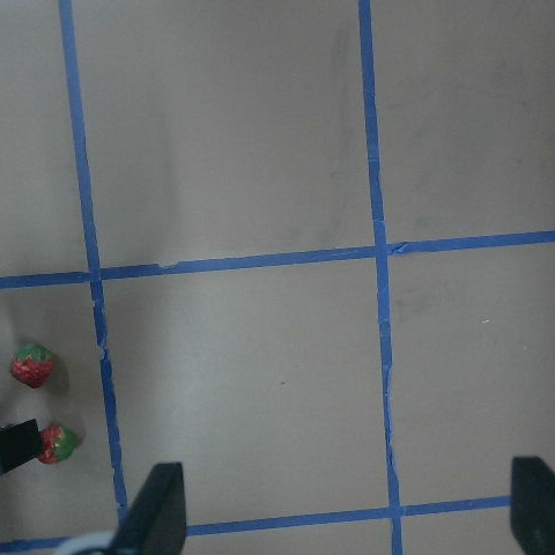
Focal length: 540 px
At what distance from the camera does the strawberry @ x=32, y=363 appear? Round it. Around 43 centimeters.
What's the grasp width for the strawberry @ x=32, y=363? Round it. Around 3 centimeters.
